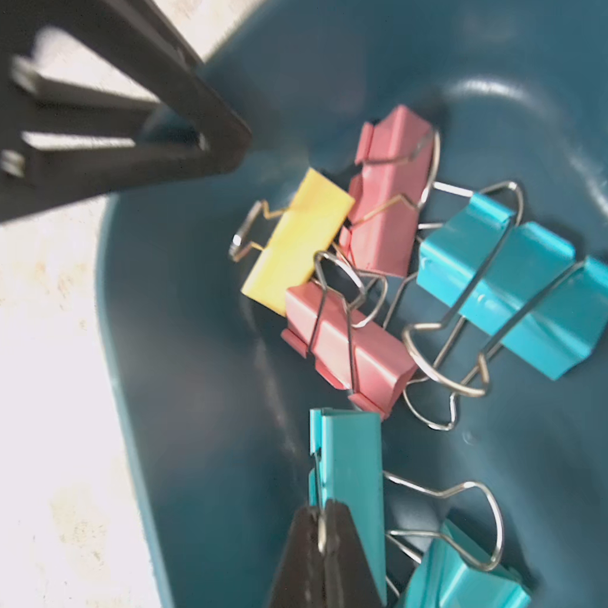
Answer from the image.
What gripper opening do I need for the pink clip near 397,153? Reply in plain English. That'd be about 0.028m.
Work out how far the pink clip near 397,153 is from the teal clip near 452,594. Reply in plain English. ~0.128m
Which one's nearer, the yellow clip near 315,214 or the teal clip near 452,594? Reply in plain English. That would be the teal clip.
